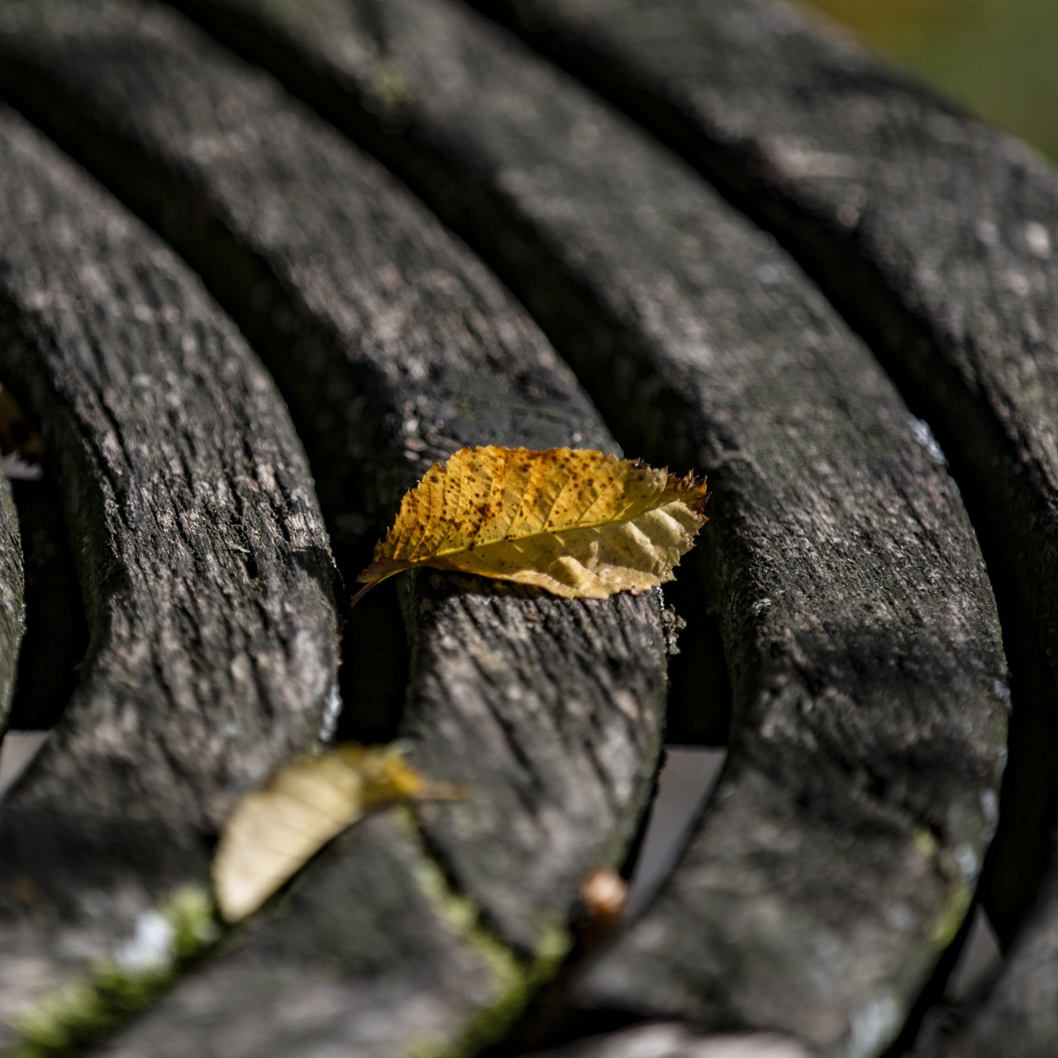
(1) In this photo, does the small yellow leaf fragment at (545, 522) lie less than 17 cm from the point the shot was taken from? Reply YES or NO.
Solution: NO
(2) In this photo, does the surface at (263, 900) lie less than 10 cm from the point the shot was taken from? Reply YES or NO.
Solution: NO
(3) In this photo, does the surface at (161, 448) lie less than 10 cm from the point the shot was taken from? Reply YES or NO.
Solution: NO
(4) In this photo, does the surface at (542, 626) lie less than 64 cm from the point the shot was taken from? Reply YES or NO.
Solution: YES
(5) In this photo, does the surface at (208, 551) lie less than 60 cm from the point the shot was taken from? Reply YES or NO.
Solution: YES
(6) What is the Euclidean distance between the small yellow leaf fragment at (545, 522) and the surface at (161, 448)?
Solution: Somewhere around 0.063 m.
